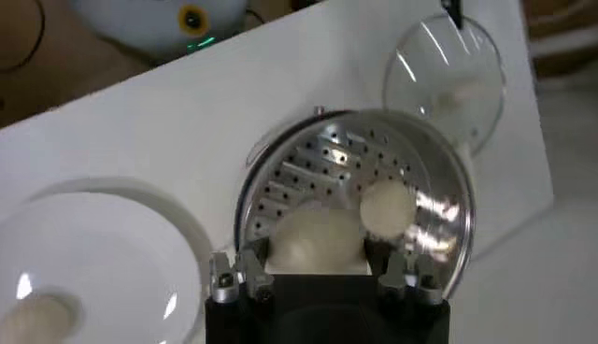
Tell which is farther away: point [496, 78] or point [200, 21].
Point [200, 21]

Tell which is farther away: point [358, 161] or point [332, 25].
Point [332, 25]

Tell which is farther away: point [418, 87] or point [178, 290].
Point [418, 87]

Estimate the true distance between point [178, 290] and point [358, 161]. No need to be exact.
0.35 meters

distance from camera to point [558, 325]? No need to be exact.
0.50 meters

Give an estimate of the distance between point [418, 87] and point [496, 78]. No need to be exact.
0.19 meters

